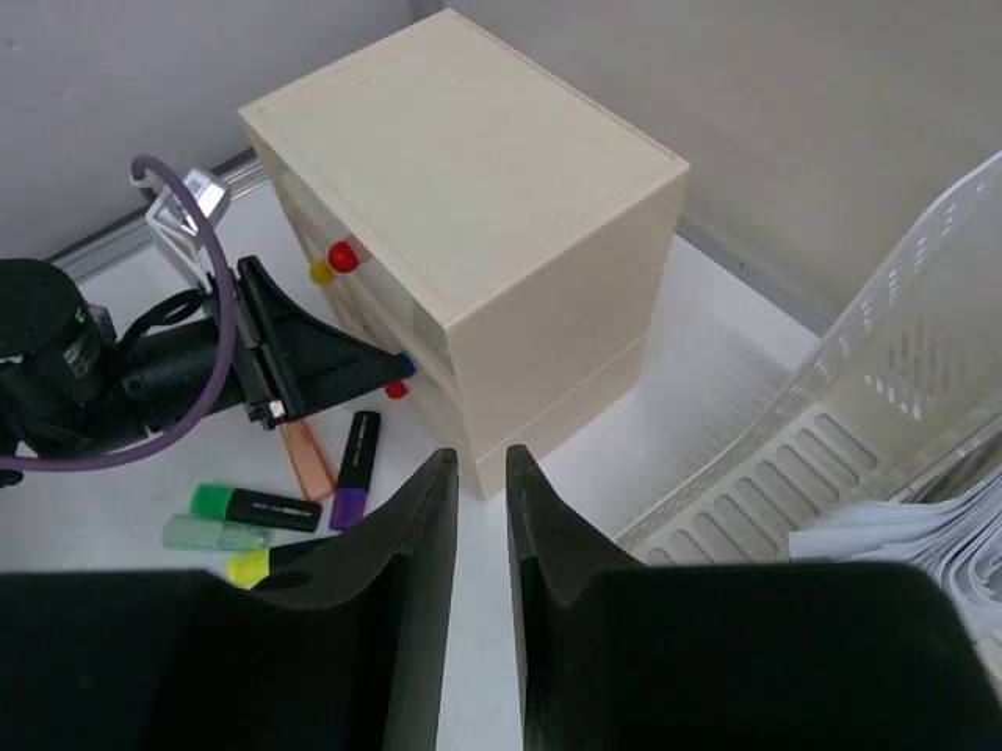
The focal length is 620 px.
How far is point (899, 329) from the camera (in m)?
0.413
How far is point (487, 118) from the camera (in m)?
0.369
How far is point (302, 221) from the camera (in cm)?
42.3
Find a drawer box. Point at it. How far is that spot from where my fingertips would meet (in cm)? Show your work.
Where the fingertips would meet: pixel (482, 460), depth ≈ 14.9 cm
Drawer box: pixel (506, 215), depth ≈ 32.6 cm
Forward = object depth - fingertip depth = 32.6 - 14.9 = 17.7 cm
Right of the fingertips ≈ 0.6 cm
Down from the fingertips ≈ -10.6 cm
Distance = √(forward² + right² + down²) = √(17.7² + 0.6² + (-10.6)²) = 20.6 cm
